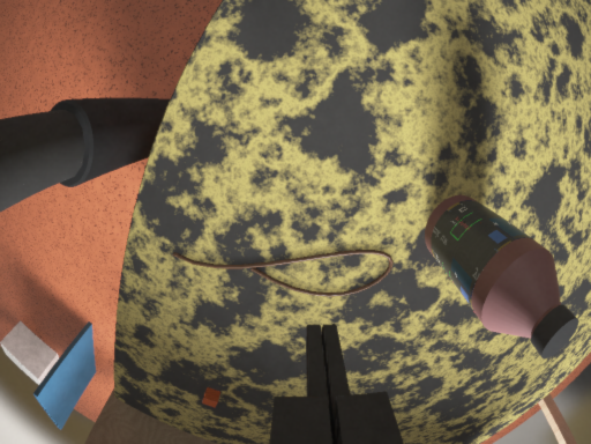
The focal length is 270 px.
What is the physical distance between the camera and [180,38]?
711mm

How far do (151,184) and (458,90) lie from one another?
0.926 feet

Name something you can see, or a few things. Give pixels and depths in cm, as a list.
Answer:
- bottle [500,273]: 12.1 cm
- cube [211,397]: 32.5 cm

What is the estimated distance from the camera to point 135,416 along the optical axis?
15.80 inches

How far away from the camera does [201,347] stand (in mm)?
299

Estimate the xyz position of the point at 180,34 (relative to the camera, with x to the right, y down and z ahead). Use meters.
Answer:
(-0.399, -0.651, 0.704)

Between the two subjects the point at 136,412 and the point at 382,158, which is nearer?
the point at 382,158

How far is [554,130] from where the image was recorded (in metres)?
0.174

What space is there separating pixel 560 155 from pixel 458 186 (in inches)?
6.05

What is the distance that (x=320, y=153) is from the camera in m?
0.204

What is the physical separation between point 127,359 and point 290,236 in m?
0.353

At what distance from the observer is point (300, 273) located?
0.810ft

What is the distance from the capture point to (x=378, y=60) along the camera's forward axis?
0.565 feet

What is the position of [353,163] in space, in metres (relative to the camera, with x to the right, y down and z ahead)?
(0.046, -0.046, 0.205)

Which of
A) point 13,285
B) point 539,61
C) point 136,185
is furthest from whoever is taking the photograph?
point 13,285

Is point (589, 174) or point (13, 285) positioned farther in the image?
point (13, 285)

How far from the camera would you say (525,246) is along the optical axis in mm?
118

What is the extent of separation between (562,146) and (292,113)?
29.7 cm
